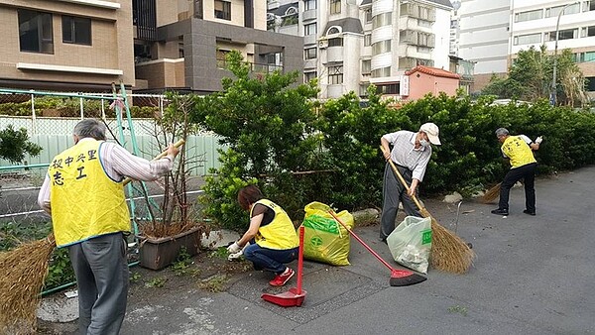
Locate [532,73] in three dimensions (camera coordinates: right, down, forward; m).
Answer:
(20.19, -8.07, 39.47)

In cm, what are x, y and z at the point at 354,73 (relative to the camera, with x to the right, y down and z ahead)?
(529, -870, 4256)

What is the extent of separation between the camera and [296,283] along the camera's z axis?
4.61 m

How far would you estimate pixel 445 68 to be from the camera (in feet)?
145

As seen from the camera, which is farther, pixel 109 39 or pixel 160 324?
pixel 109 39

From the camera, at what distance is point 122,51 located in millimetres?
21719

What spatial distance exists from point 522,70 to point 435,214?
38056mm

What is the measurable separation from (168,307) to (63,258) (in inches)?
42.6

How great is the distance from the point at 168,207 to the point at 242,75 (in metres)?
1.85

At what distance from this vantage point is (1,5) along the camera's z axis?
1822cm

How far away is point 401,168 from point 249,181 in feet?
6.87

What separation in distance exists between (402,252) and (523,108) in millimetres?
8552

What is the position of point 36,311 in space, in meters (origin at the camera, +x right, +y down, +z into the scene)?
(-2.04, 1.13, 3.58)

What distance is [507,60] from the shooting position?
5609 cm

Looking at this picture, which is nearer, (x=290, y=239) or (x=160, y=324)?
(x=160, y=324)

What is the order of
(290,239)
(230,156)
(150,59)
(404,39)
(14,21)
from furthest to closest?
(404,39), (150,59), (14,21), (230,156), (290,239)

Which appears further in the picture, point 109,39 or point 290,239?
point 109,39

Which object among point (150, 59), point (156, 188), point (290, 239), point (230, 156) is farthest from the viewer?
point (150, 59)

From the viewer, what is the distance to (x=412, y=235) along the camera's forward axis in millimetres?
5055

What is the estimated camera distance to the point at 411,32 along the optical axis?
1615 inches

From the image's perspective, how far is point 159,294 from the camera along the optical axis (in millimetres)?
4340

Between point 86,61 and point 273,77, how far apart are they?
59.3 feet

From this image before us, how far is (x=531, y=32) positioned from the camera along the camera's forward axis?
5197cm
